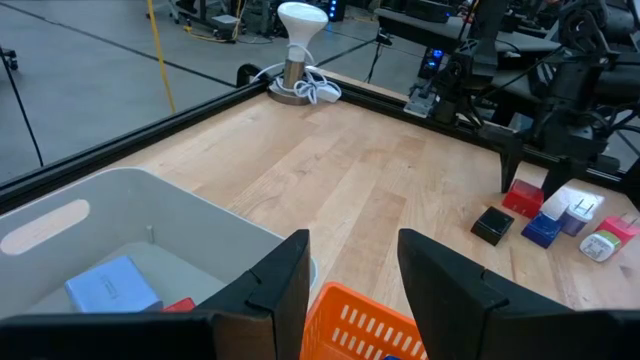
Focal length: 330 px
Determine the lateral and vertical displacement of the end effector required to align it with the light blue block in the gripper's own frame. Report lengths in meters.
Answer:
left by 0.168, down by 0.097
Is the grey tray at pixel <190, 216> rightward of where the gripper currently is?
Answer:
No
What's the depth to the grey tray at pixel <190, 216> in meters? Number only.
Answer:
0.269
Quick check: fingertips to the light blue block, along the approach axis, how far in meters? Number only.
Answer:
0.101
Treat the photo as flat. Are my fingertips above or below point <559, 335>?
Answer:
Above
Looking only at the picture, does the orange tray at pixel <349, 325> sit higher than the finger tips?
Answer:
No
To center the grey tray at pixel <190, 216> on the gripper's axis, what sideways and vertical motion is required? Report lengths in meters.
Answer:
left by 0.121, down by 0.062
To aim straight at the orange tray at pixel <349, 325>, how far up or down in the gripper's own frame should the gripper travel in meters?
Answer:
down by 0.129
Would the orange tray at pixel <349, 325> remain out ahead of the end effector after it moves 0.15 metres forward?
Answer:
No
